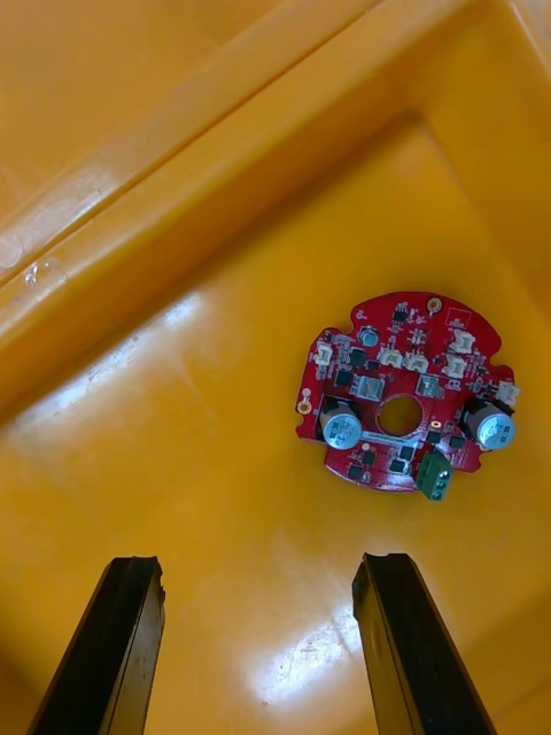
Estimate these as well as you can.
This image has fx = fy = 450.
If you counted objects on each side of the photo's vertical midline, which side's count, right or left, would leave out the circuit board at 441,356? Return JSON. -> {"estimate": "left"}
If this photo were printed as a transparency, would the circuit board at 441,356 appear on the left or right when viewed face-down? Return JSON. -> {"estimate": "left"}
